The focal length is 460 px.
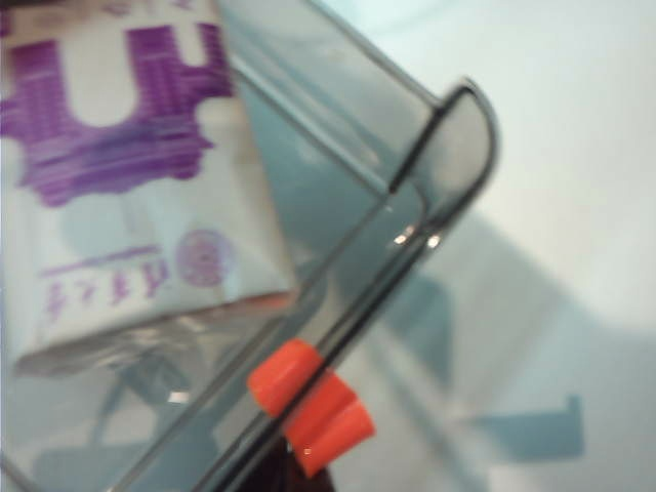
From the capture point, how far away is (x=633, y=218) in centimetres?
20.2

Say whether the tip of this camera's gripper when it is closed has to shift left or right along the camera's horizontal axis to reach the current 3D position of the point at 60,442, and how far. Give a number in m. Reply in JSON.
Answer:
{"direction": "left", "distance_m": 0.083}

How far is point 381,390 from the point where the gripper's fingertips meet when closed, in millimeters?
81

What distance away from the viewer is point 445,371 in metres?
0.175

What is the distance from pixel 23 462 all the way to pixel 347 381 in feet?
0.364

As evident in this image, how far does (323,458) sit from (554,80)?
8.08 inches

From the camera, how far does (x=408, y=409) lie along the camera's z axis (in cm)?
17.0

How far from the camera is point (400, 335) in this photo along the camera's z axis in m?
0.177

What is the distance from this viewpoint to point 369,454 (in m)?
0.164

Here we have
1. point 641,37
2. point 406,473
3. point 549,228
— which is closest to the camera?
point 406,473

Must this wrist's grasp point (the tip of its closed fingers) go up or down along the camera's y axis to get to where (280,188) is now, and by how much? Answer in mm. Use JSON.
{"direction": "up", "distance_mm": 62}

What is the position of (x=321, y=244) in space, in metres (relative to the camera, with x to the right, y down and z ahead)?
(-0.006, -0.001, 0.182)

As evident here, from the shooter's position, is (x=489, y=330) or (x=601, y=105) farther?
(x=601, y=105)

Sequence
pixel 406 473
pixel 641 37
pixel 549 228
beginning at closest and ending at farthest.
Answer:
1. pixel 406 473
2. pixel 549 228
3. pixel 641 37

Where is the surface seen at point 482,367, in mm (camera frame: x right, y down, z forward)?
(55, 46, 177)

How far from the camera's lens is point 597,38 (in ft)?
0.745

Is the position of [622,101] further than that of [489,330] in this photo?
Yes

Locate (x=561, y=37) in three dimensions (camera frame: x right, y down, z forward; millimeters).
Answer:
(108, -101, 225)

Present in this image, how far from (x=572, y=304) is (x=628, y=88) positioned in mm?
113

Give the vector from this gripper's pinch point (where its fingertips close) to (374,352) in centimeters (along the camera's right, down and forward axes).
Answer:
(2.3, 0.1, 7.9)

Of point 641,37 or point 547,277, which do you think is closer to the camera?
point 547,277

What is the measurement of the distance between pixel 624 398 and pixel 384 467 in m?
0.097

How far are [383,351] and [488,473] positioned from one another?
56 millimetres

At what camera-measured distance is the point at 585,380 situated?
7.06 inches

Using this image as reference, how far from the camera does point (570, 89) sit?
0.712ft

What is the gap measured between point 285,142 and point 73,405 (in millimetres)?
123

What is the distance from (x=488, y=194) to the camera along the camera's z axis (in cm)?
19.8
